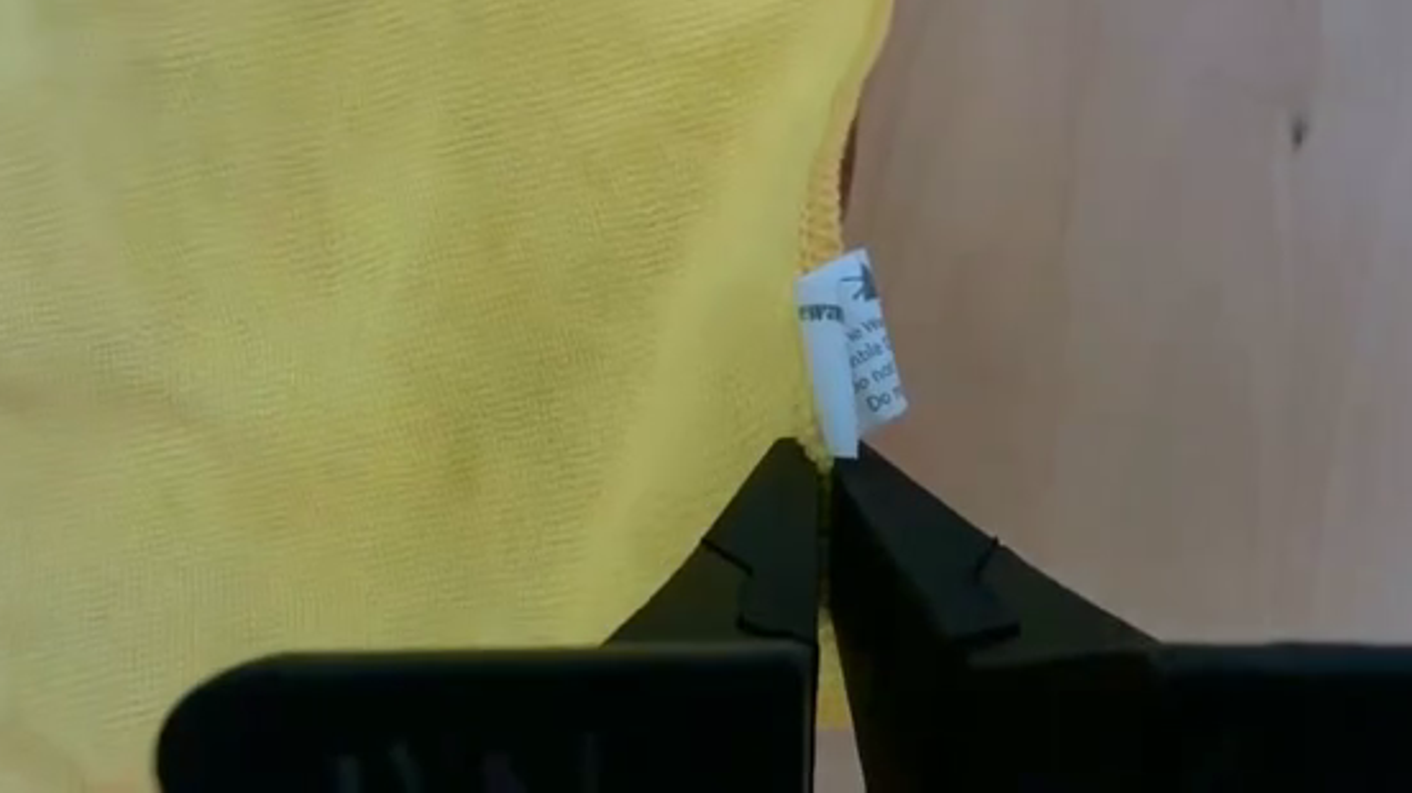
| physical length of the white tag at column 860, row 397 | 2 cm |
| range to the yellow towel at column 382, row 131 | 16 cm |
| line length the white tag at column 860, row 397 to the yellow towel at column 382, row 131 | 11 cm |
